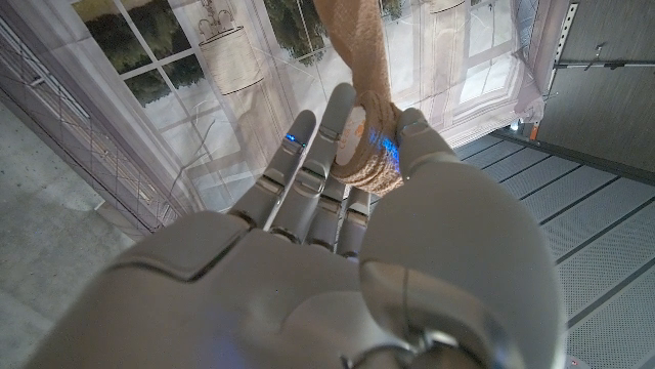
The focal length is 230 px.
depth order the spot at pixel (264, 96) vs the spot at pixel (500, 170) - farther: the spot at pixel (500, 170)
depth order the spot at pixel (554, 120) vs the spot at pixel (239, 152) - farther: the spot at pixel (554, 120)
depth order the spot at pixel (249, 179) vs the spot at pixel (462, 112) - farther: the spot at pixel (462, 112)
